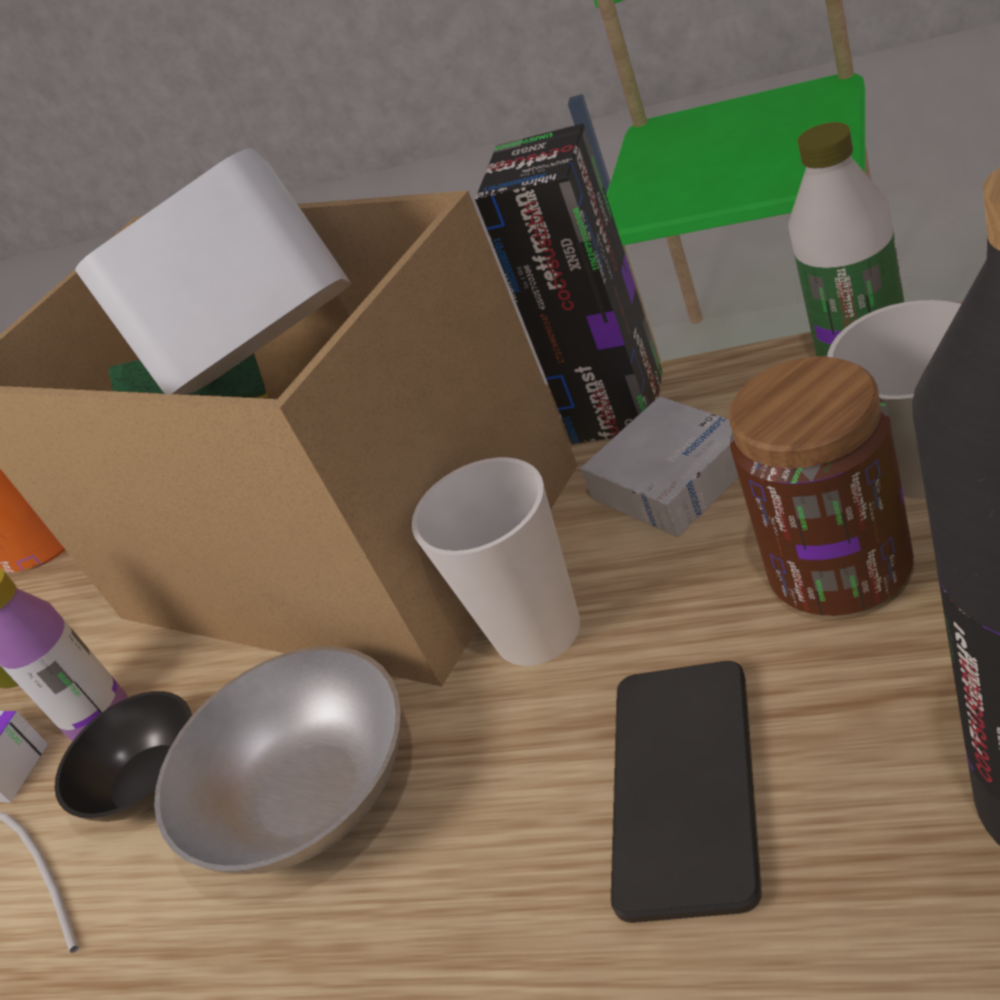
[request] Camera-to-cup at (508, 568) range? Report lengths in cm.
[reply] Roughly 63.9 centimeters.
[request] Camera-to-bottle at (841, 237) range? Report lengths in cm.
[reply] Roughly 69.8 centimeters.
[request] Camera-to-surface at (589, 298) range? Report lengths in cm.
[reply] Roughly 75.9 centimeters.
